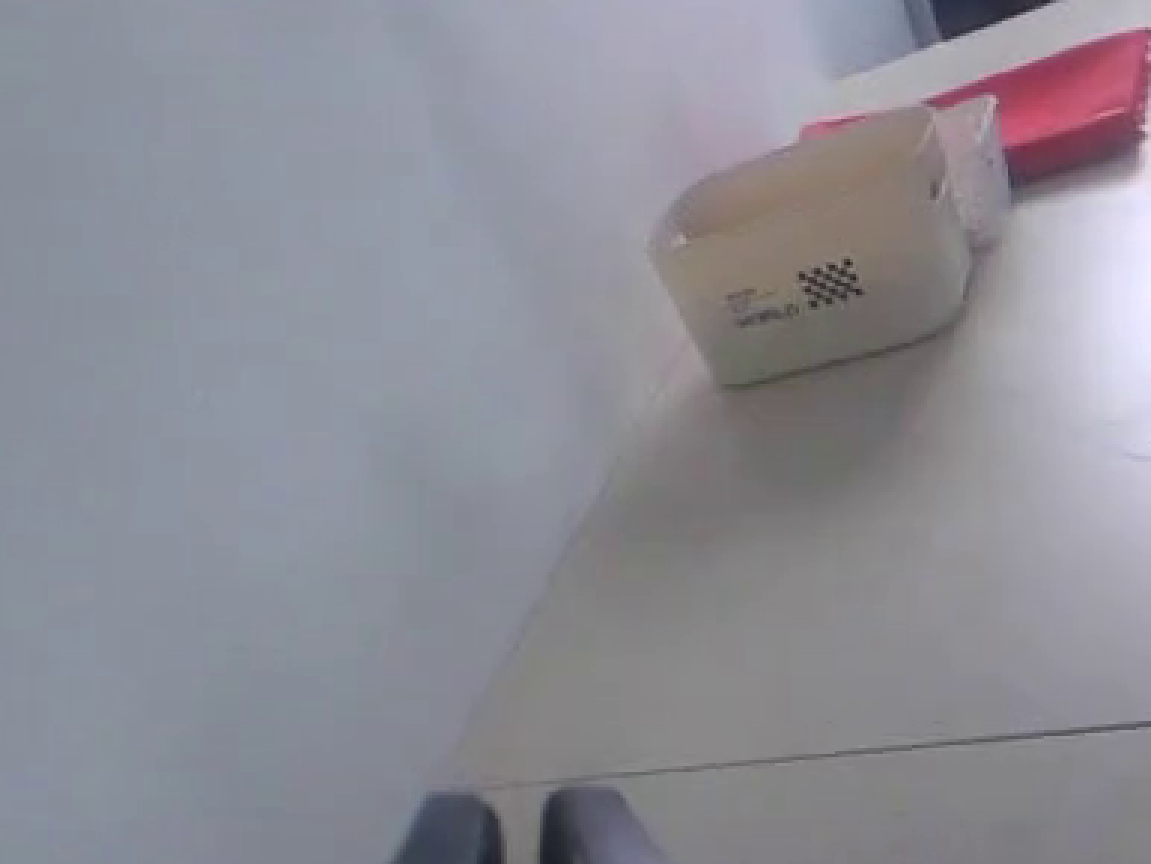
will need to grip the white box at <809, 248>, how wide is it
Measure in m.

I'd put it at 0.243 metres.

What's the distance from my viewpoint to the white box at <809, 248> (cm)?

121.1 centimetres, roughly.

